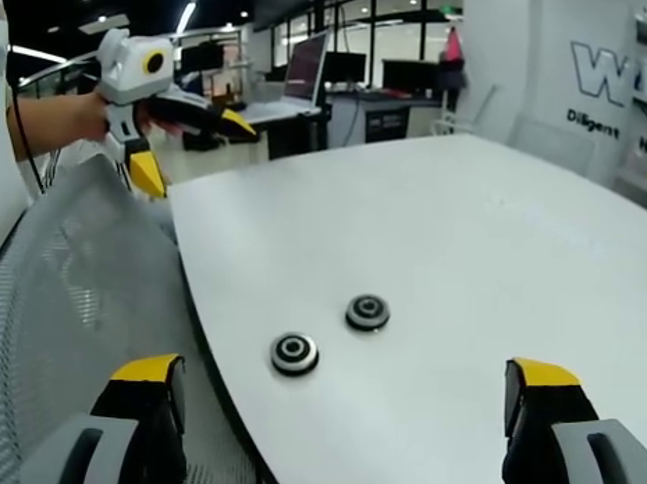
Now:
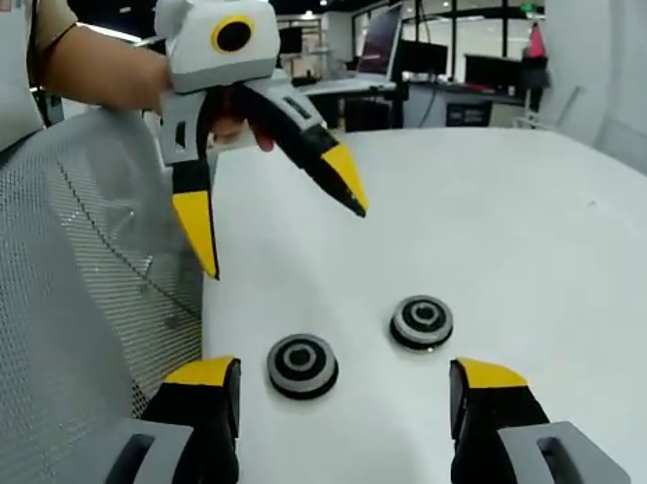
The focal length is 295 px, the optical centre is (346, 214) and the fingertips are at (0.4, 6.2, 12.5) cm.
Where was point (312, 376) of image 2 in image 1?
[303, 358]
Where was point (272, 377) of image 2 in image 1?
[274, 362]
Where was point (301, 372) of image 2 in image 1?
[295, 356]
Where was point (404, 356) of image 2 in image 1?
[359, 337]
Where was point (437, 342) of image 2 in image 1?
[380, 325]
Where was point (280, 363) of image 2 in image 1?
[280, 352]
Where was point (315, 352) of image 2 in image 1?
[302, 343]
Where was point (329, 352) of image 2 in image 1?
[310, 341]
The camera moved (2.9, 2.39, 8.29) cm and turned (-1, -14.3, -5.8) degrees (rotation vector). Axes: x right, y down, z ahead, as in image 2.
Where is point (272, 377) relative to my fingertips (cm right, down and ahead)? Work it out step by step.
Match in image 1: (274, 362)
Lens distortion: noticeable, but triangulation still works here
Corrected for the turn = (274, 362) rotated by (1, 14.3, 5.8) degrees = (336, 347)
Disparity in x = 336 - 272 = 64 px
Pixels from centre = 336 - 346 = -10 px
Depth = (focal length * move right - pixels from centre * move ahead) / disparity = (295 * 2.9 - (-10) * 8.29) / 64 = (855.5 - (-82.9)) / 64 = 938.4 / 64 = 14.7 cm
Right of the camera ~ -4.3 cm
Down from the camera ~ 9.4 cm
From the fingertips = (right, down, depth) - fingertips = (-4.3, 9.4, 14.7) - (0.4, 6.2, 12.5) = (-4.7, 3.2, 2.2) cm
Between the fingers? no
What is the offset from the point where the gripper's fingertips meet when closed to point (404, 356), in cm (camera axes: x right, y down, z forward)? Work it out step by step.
Match in image 1: (359, 337)
Lens distortion: too large to triangulate
Depth by eye ~ 18.2 cm
Right of the camera ~ 3.9 cm
Down from the camera ~ 9.7 cm
From the fingertips = (right, down, depth) - fingertips = (3.9, 9.7, 18.2) - (0.4, 6.2, 12.5) = (3.5, 3.5, 5.7) cm
Between the fingers? no
